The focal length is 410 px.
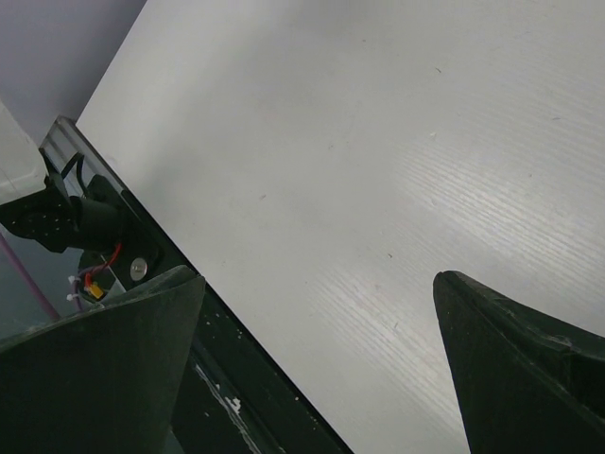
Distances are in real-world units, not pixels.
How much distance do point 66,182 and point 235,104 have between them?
32.7 centimetres

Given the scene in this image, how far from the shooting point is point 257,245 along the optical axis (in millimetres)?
423

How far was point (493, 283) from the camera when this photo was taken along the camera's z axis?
0.967 feet

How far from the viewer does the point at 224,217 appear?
45.6 cm

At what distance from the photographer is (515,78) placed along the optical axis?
0.316 metres

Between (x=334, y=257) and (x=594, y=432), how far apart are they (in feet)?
1.022

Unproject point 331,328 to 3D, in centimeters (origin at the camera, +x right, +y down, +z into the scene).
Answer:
(2.6, 8.9, 35.9)

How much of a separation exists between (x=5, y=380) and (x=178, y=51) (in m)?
0.590

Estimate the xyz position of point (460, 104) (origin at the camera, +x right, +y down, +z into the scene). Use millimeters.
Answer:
(134, -103, 337)

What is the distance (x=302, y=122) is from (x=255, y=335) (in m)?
0.220

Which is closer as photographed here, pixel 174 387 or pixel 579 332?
pixel 579 332

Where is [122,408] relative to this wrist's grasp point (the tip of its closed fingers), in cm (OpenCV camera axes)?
(-4.7, 2.4, -5.3)

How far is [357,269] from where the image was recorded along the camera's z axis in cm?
35.7

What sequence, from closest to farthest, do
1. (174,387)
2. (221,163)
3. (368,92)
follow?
(174,387)
(368,92)
(221,163)

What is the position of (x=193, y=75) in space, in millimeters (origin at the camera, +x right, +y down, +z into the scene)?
(-143, -200, 541)

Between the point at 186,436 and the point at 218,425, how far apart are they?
4.6 cm

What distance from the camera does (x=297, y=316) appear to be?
380 millimetres

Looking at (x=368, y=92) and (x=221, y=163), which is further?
(x=221, y=163)

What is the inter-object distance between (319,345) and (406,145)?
0.634 ft

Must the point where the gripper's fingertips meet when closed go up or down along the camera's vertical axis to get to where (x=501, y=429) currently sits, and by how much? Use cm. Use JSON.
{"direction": "down", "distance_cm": 3.0}

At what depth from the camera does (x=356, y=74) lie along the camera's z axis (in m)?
0.400

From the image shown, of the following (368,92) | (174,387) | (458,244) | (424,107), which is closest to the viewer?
(174,387)

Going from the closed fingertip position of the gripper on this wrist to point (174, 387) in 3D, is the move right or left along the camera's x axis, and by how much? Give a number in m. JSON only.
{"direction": "left", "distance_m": 0.045}

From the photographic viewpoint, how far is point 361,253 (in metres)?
0.357

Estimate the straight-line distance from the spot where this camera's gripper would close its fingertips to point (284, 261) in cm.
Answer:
25.3

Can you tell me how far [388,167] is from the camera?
36.1 centimetres
